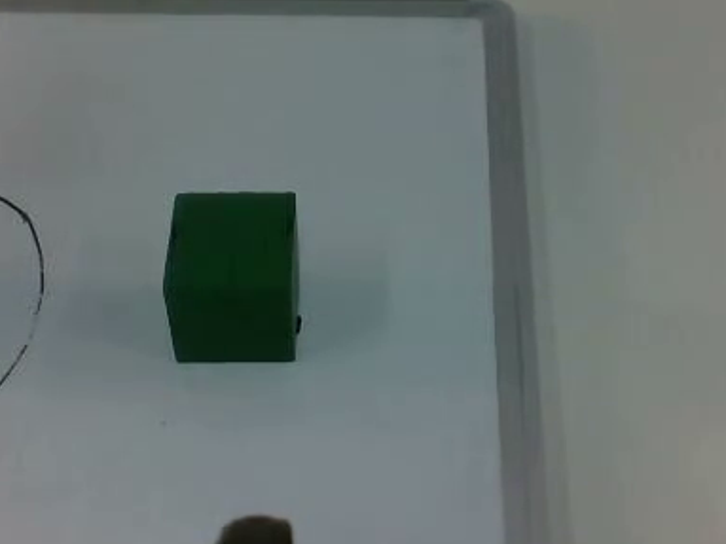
[request] Can you tell if the green cube near (234, 279) is more than 1 metre away from the camera? Return JSON.
[reply] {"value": false}
[request] Which one is deeper in the image, the spot at (507, 135) or the spot at (516, 372)? Return JSON.
[reply] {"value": "spot at (507, 135)"}
[request] Check whether the distance from the camera to the spot at (539, 120) is below 0.2 metres. Return JSON.
[reply] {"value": false}
[request] How far away from the viewer does the spot at (127, 471) sit? (in meters) Return JSON.
[reply] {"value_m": 0.440}
[request] If I'm looking through this camera, how far away is the spot at (670, 154)? (in meters) Return JSON.
[reply] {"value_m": 0.556}
[request] camera to the spot at (453, 63) distance pls
(in meters) Return JSON.
[reply] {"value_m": 0.599}
[request] So how far away from us is the spot at (563, 55) in this picture? (in meters) Return JSON.
[reply] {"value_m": 0.608}
